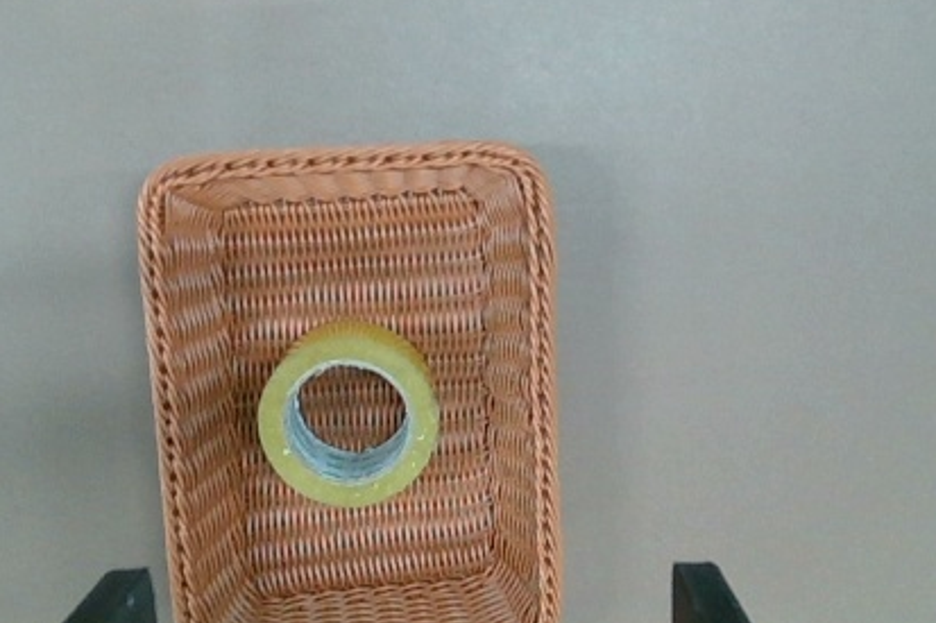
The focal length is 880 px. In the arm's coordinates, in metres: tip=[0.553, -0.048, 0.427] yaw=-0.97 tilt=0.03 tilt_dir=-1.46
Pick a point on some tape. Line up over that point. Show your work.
Tape: at (347, 415)
Spot straight below the gripper: (430, 269)
Offset right in the picture ≈ -0.057 m
Offset up in the picture ≈ -0.098 m
Picture right, in the arm's axes = (cos(yaw), sin(yaw)) = (cos(-0.97), sin(-0.97)) = (0.565, -0.825)
Picture up, in the arm's axes = (-sin(yaw), cos(yaw)) = (0.825, 0.565)
Move = offset right × picture right + offset up × picture up = -0.057 × (0.565, -0.825) + (-0.098) × (0.825, 0.565) = (-0.113, -0.008) m
Target = tip + move = (0.553, -0.048) + (-0.113, -0.008) = (0.440, -0.056) m
Length of the move = √((-0.113)² + (-0.008)²) = 0.113 m
Lined up already (within 0.02 m)? 0.113 ≥ 0.02, so no
